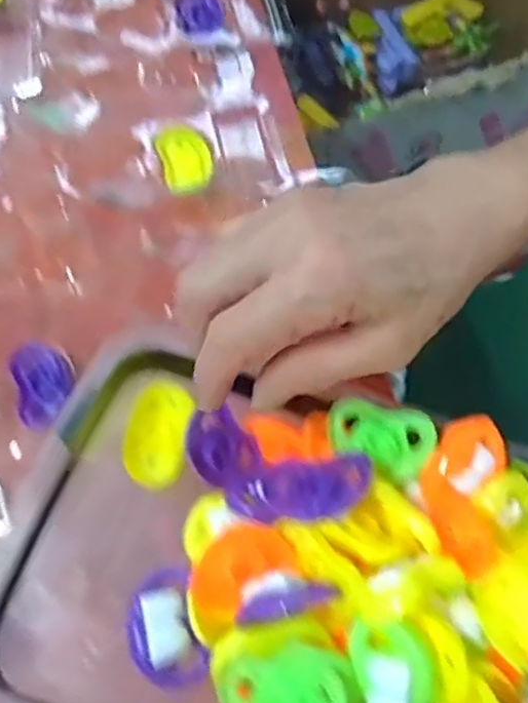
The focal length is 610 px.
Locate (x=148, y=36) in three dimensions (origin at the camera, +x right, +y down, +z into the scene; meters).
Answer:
(-0.084, -0.231, 0.439)

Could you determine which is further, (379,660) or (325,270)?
(379,660)

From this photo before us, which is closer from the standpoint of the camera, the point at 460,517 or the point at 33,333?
the point at 460,517

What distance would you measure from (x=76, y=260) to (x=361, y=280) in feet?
0.783

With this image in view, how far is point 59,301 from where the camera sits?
37.5cm

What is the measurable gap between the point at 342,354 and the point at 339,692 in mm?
117

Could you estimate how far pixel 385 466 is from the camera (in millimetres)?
265

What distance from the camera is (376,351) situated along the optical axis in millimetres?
218

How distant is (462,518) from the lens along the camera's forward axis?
0.250 metres

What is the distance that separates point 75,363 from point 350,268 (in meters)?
0.217

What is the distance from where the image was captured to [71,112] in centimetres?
42.3

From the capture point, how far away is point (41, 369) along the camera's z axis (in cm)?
36.2

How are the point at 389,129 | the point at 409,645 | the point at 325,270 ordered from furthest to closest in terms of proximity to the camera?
the point at 389,129 → the point at 409,645 → the point at 325,270

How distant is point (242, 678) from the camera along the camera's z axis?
0.746 feet

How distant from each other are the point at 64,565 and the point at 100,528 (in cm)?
2.4

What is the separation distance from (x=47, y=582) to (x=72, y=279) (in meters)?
0.172

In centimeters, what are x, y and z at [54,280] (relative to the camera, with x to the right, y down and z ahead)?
(-12.8, -4.4, 37.8)

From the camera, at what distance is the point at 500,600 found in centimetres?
23.6

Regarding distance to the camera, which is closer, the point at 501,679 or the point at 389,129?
the point at 501,679

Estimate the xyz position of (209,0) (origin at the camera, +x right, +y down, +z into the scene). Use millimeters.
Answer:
(-41, -260, 441)

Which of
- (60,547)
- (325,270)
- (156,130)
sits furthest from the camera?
(156,130)

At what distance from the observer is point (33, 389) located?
359 millimetres
